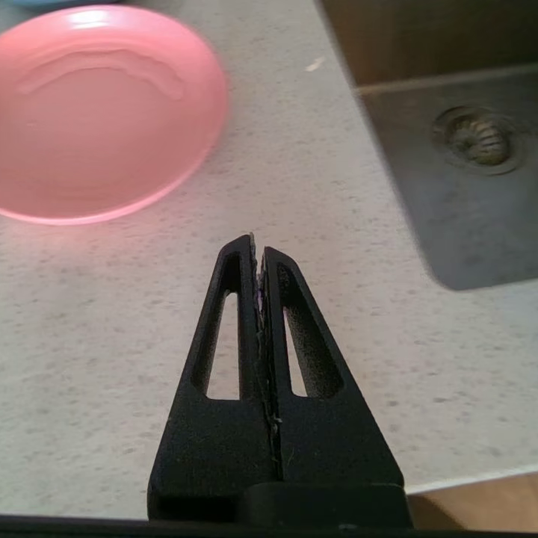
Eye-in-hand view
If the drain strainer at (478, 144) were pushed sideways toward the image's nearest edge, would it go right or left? right
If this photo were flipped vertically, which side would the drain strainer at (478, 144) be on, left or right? right
